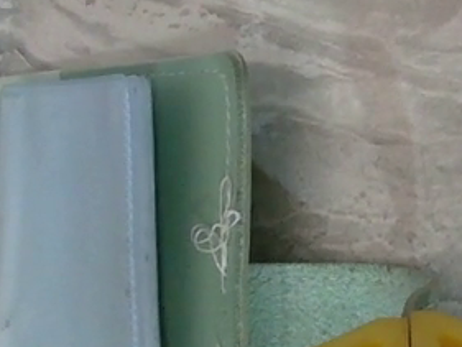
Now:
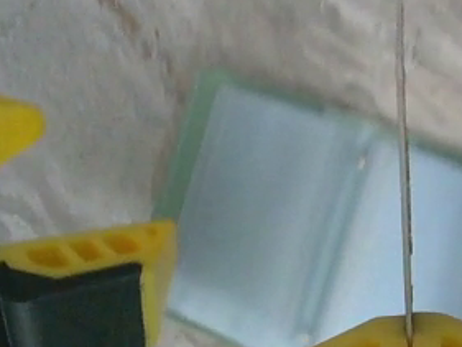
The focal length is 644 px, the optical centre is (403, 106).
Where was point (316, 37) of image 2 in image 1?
out of view
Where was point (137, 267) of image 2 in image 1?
out of view
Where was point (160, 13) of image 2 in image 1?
out of view
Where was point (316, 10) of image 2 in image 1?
out of view
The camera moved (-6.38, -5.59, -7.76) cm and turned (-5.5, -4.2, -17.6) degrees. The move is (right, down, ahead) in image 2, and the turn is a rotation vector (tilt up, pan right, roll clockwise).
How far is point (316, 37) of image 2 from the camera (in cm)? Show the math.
In image 1: out of view, so can't triangulate
Estimated depth: about 26.1 cm
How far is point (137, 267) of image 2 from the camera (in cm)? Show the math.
In image 1: out of view, so can't triangulate
Estimated depth: about 18.9 cm
